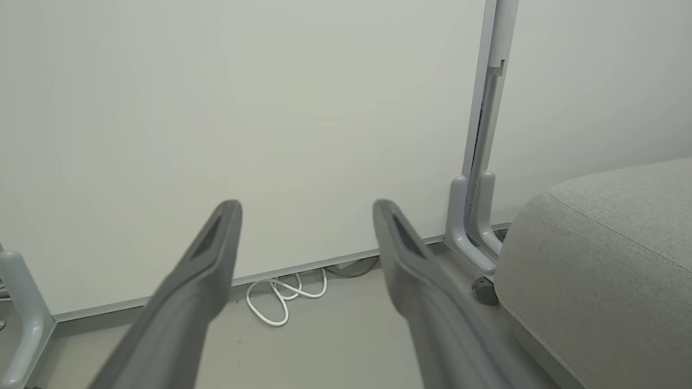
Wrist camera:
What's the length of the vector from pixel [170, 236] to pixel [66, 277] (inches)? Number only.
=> 8.7
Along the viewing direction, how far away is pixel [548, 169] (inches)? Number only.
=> 37.7
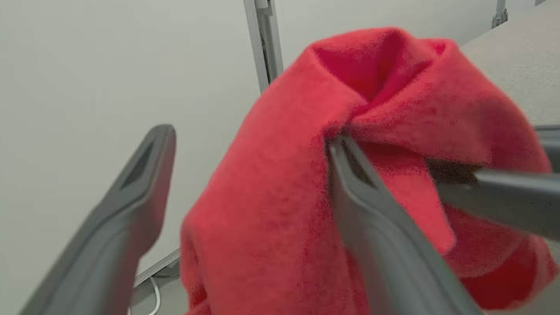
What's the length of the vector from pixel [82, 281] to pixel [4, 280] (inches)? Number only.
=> 27.4
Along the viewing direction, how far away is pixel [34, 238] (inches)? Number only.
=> 24.2
